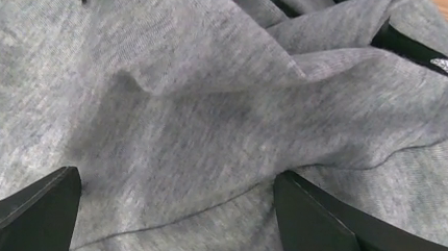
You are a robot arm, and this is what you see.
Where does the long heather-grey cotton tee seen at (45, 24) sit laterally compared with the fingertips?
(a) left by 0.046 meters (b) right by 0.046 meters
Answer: a
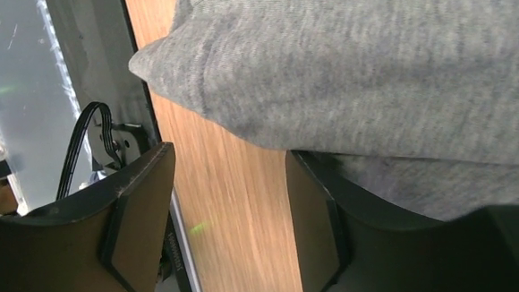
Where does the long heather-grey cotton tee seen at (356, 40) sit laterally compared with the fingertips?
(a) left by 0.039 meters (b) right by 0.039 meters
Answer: b
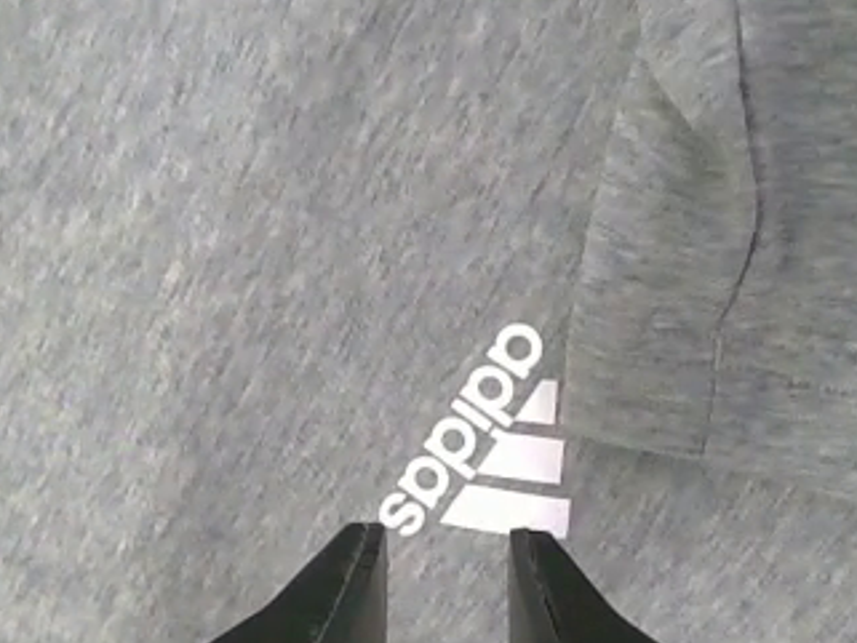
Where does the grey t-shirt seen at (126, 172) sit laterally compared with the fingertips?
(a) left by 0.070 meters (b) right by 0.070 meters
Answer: a
